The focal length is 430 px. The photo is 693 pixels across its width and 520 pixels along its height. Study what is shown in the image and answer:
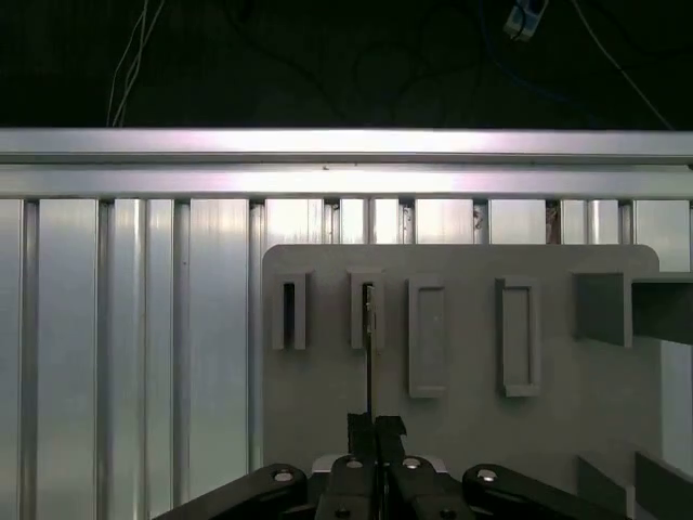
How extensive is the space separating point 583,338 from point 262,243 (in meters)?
0.175

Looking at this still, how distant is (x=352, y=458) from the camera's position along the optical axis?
0.119m

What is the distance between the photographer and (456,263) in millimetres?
221

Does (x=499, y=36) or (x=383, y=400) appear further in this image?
(x=499, y=36)

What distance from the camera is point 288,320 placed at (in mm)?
203

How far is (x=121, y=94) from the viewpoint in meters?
1.059

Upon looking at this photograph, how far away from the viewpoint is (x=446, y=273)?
0.725 ft

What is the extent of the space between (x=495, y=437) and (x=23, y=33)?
1.401 m

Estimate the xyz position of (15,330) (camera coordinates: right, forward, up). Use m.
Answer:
(-0.173, 0.223, -0.034)

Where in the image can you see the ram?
(368,359)

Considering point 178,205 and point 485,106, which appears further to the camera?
point 485,106

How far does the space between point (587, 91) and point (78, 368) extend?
49.19 inches

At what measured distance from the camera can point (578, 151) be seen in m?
0.231

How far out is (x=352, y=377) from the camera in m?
0.220

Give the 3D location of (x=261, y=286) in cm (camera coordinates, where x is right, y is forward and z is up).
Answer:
(-4.4, 22.8, -1.1)

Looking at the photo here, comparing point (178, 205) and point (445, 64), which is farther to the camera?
point (445, 64)

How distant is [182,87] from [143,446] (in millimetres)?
1039

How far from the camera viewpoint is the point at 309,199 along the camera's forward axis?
0.229 m
